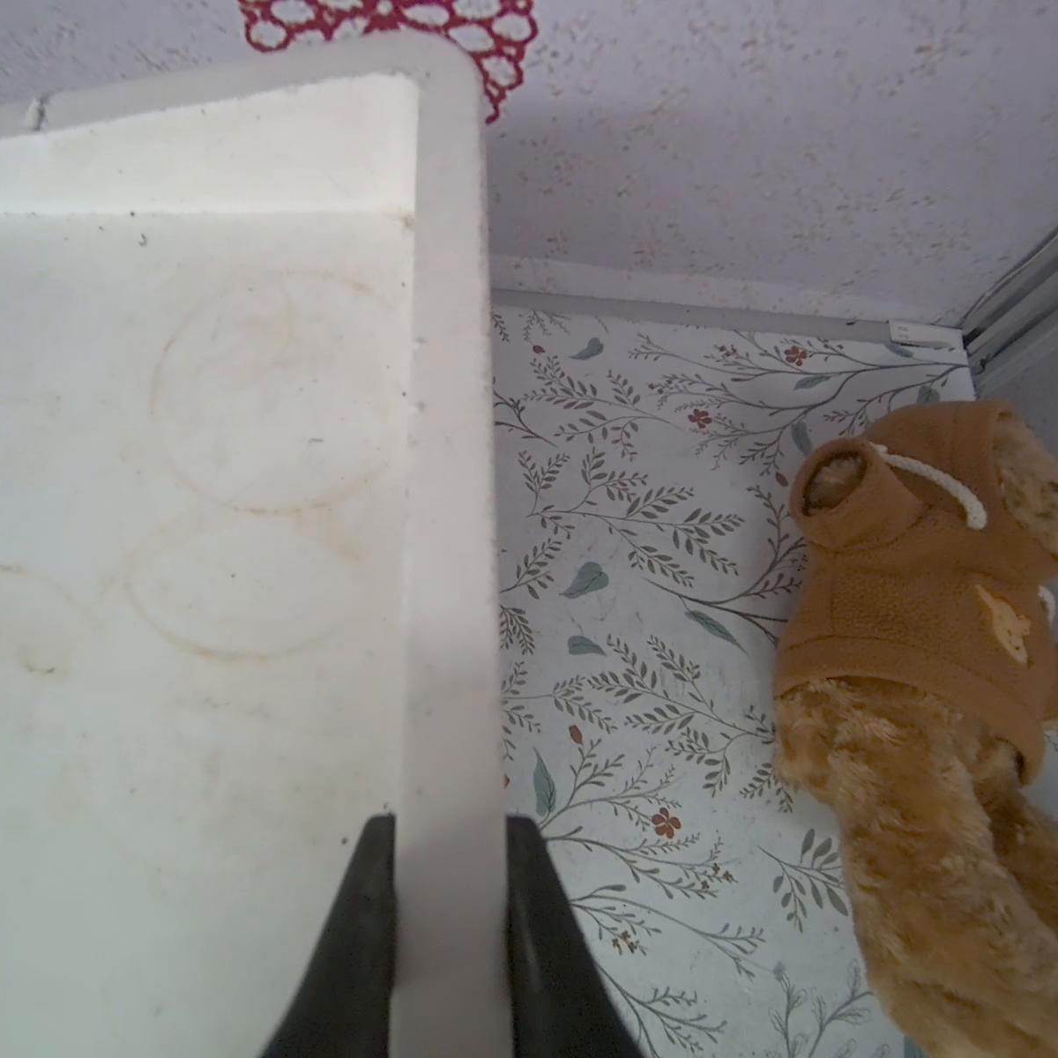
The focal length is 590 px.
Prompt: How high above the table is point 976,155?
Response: 11.0 cm.

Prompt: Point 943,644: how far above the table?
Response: 9.5 cm.

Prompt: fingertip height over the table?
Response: 25.8 cm.

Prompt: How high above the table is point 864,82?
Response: 14.4 cm.

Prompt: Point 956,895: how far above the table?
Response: 11.6 cm.

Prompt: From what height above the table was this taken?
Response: 36.5 cm.

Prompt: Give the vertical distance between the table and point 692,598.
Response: 0.0 cm.

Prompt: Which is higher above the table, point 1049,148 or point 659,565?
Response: Point 1049,148.

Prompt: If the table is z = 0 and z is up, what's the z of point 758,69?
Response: 14.7 cm.

